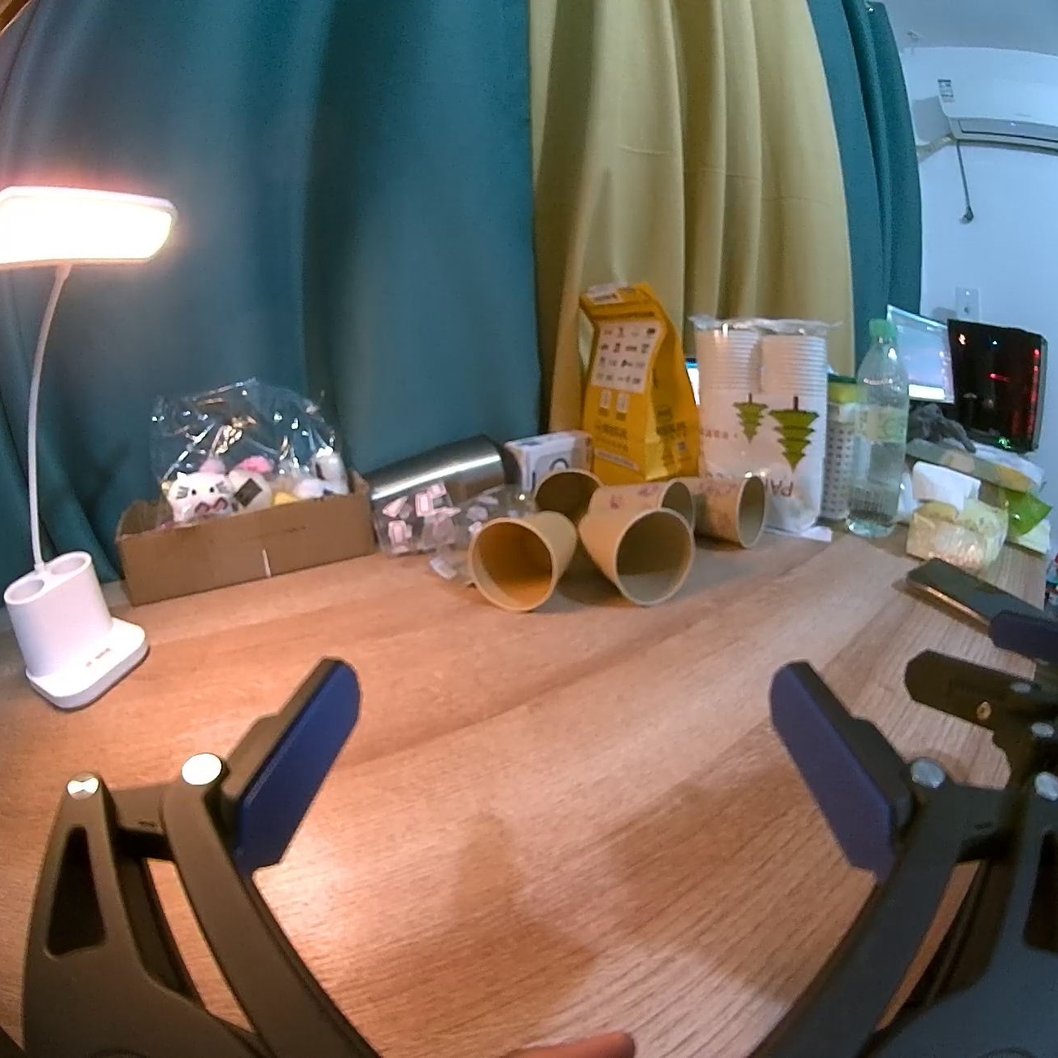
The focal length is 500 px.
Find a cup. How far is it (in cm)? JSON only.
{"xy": [521, 556], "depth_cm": 39.8}
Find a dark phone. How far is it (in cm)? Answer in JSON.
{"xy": [941, 582], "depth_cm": 34.5}
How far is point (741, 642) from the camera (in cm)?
31.9
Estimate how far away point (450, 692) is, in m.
0.276
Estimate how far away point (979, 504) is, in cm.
38.7
